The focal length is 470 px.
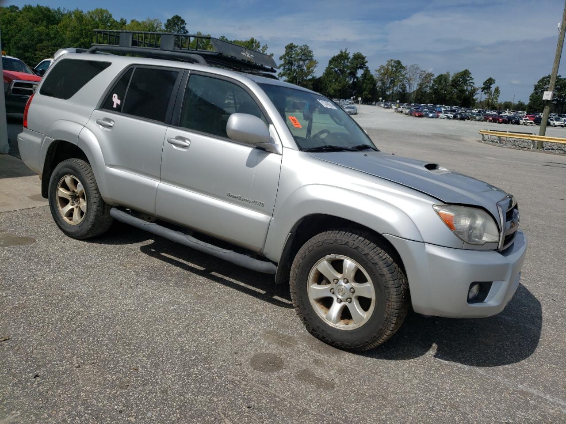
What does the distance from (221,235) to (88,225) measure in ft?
5.36

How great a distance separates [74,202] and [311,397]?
326cm

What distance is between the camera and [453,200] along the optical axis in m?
2.94

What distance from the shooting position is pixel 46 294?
3.60 meters

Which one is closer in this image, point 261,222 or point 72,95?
point 261,222

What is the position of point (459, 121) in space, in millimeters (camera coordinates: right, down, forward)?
(22444, -11518, 59688)

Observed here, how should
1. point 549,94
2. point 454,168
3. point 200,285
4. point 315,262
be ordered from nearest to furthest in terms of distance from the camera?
point 315,262 < point 200,285 < point 454,168 < point 549,94

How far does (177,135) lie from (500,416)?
301cm

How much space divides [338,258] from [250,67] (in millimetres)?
2597

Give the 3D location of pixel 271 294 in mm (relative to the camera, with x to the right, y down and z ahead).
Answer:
(-100, 704, 4000)

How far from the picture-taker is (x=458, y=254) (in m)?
2.83

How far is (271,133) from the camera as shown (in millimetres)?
3535

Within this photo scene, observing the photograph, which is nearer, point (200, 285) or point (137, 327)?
point (137, 327)

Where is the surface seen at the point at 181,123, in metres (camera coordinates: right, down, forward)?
(-0.86, -0.75, 3.94)

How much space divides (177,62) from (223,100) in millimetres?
689

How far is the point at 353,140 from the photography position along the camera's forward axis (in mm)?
4184

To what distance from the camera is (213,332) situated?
128 inches

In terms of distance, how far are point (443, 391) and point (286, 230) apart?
1436mm

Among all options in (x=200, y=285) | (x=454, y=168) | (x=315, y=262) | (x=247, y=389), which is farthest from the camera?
(x=454, y=168)

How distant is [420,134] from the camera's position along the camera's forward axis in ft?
94.2

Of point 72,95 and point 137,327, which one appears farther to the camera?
point 72,95

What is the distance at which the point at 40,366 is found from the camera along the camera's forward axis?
271 cm

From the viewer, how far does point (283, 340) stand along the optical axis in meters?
3.25
